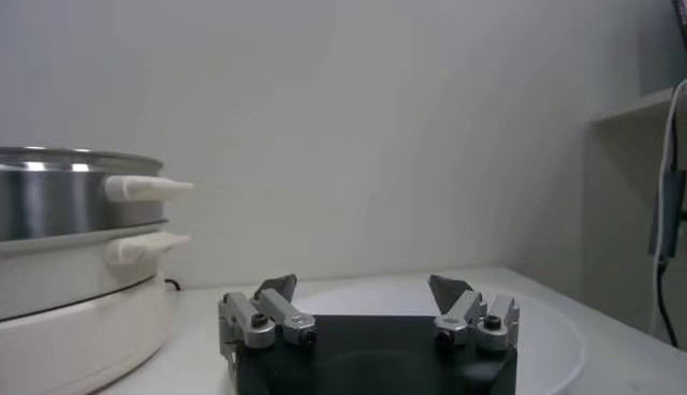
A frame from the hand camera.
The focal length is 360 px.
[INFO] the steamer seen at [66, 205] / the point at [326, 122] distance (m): 0.450
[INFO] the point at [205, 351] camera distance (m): 0.399
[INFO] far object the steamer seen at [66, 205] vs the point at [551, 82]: point at [551, 82]
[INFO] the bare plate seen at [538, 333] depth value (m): 0.335
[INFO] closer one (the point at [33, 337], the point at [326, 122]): point at [33, 337]
